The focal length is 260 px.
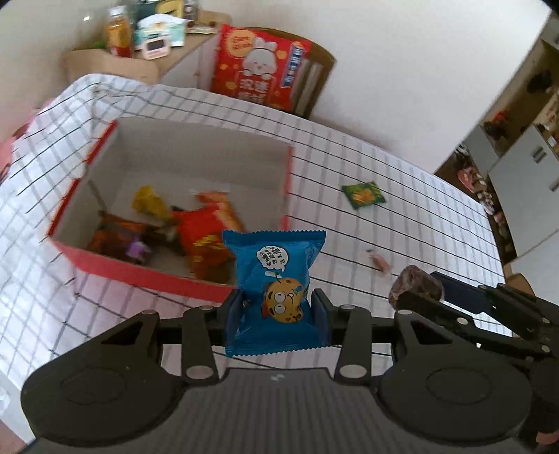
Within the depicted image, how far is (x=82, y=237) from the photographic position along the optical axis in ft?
0.925

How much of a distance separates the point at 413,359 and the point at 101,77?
72.0 cm

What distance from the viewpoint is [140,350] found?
63mm

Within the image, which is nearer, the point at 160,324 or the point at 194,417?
the point at 194,417

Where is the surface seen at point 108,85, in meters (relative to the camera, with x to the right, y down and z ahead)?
(-0.408, -0.359, 0.462)

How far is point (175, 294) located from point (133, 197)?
0.573 feet

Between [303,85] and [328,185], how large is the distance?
74.7 cm

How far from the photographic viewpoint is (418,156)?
1246 mm

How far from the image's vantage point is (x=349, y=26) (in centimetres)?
77.0

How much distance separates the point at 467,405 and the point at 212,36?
1.031 m

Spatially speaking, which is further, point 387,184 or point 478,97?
point 478,97

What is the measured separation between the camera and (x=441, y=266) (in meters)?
0.452

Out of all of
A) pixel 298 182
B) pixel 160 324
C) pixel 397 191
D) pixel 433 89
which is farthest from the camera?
pixel 433 89

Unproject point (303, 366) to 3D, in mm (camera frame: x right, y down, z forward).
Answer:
(34, 175, 312)

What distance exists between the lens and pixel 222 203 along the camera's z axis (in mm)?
299

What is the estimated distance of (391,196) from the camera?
0.508 m

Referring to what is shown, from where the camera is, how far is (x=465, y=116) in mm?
951

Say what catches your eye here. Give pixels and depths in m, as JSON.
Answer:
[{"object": "red box", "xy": [171, 276], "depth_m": 0.233}, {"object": "small candy", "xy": [379, 261], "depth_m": 0.411}, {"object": "bench", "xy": [402, 217], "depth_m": 0.487}, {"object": "green packet", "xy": [363, 195], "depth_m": 0.471}, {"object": "upright blue cookie packet", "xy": [278, 279], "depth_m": 0.141}]
